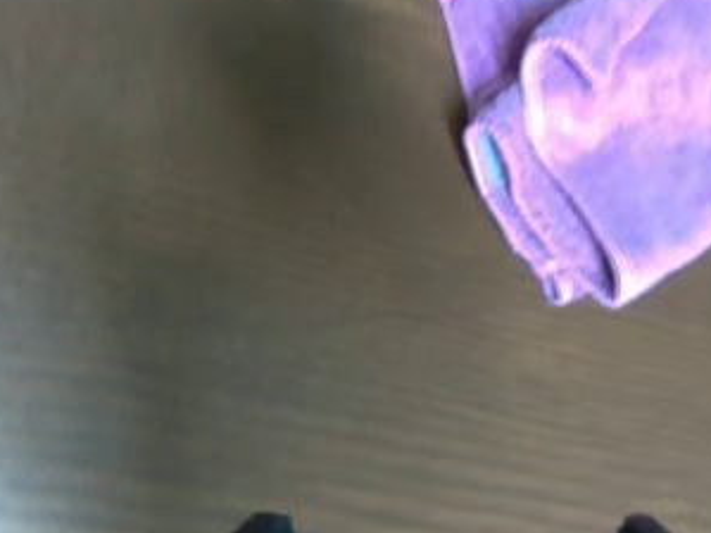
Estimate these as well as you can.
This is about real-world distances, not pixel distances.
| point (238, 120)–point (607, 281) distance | 5.2 inches |
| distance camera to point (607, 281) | 10.0 inches |
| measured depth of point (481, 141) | 10.0 inches |
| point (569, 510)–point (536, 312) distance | 2.9 inches |
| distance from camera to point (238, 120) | 9.9 inches |
